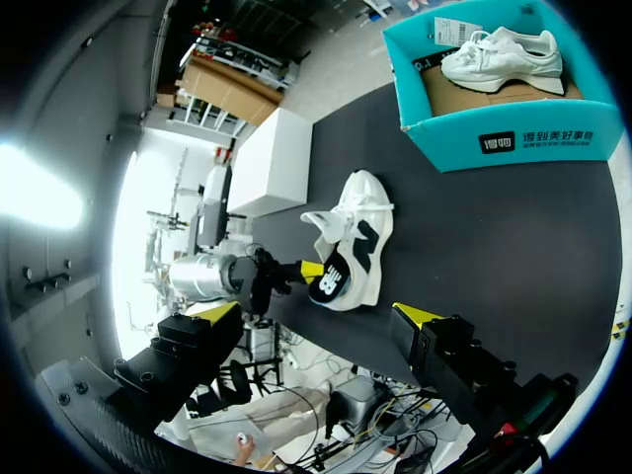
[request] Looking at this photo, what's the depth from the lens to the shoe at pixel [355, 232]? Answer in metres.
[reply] 0.371
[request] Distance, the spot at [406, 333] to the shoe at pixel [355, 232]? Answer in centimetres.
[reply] 29.3
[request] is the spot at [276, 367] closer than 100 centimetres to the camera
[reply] no
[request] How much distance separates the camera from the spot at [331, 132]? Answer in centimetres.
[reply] 58.9
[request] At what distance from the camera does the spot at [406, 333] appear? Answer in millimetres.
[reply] 83
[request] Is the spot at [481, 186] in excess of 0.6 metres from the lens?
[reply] no
